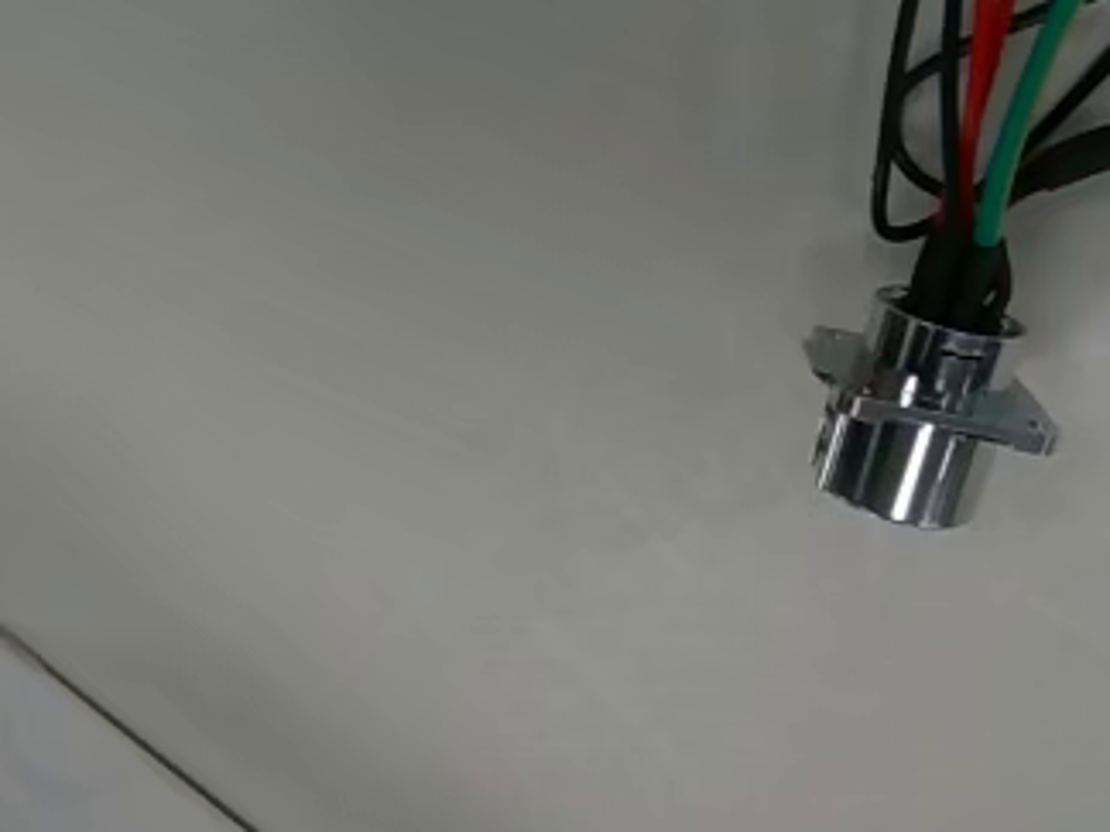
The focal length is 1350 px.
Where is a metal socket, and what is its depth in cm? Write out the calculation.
Location: (909, 419)
Edges: (822, 416), (1034, 399)
Size in the image = √((1034 − 822)² + (416 − 399)²) = 213 px
Real size ≈ 3.0 cm
Depth = focal length × real size ÷ size in the image = 1350 × 3.0 ÷ 213 = 19.0 cm
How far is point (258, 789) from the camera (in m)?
0.440
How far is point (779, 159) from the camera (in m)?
0.206
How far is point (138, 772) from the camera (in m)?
0.456
